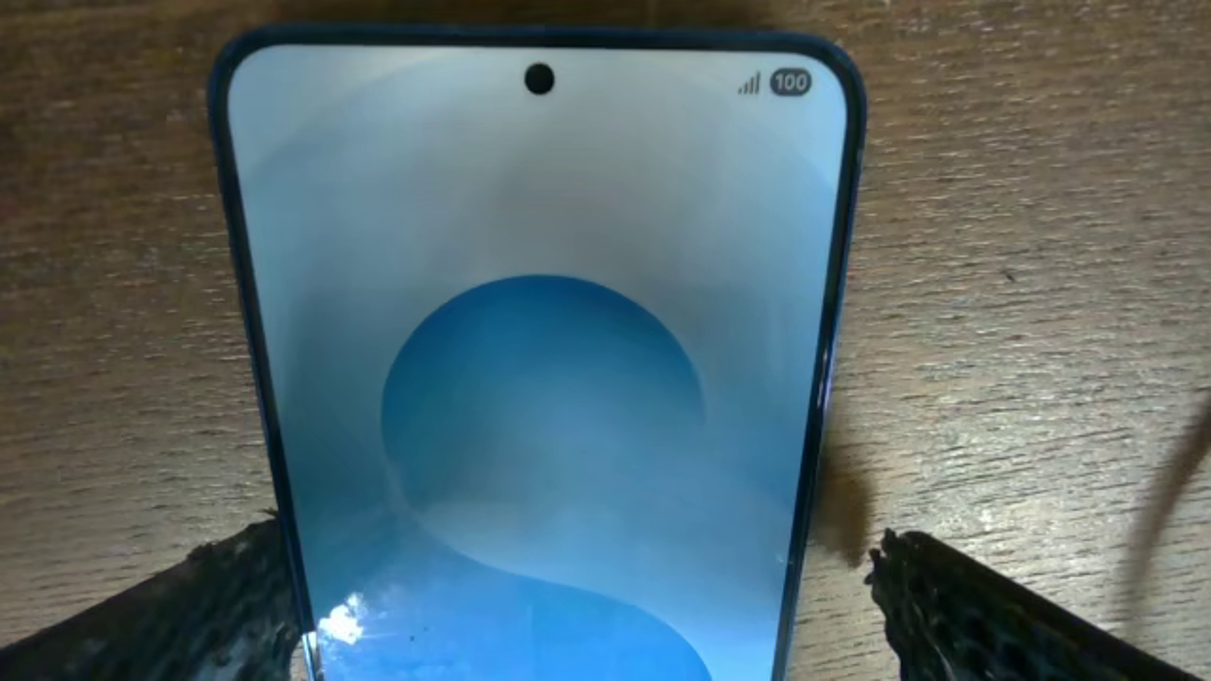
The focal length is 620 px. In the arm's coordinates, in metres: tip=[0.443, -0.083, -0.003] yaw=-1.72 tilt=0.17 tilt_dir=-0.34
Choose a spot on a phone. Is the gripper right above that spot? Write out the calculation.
Phone: at (540, 207)
Spot straight below the gripper: (600, 558)
Error right in the picture ≈ -0.008 m
Error up in the picture ≈ 0.053 m
Picture right, in the arm's axes = (cos(yaw), sin(yaw)) = (cos(-1.72), sin(-1.72)) = (-0.149, -0.989)
Picture up, in the arm's axes = (-sin(yaw), cos(yaw)) = (0.989, -0.149)
Move = error right · picture right + error up · picture up = -0.008 · (-0.149, -0.989) + 0.053 · (0.989, -0.149) = (0.054, 0.000) m
New position = tip + move = (0.443, -0.083) + (0.054, 0.000) = (0.497, -0.083) m
Distance to move = √(0.054² + 0.000²) = 0.054 m
Lined up (within 0.02 m)? 0.054 ≥ 0.02, so no
